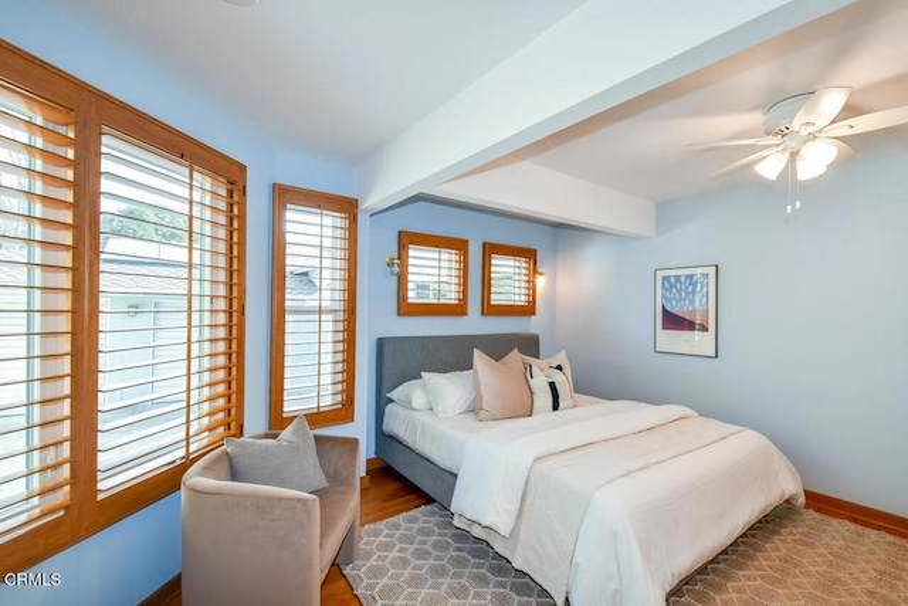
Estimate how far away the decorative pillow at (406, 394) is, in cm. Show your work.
Endpoints: (386, 395), (427, 395)
Actual size ≈ 33.9 cm
Size in the image = 427 - 386 = 41 px
Focal length ≈ 400 px
Distance from the camera = focal length × actual size / size in the image = 400 × 33.9 / 41 = 330.7 cm
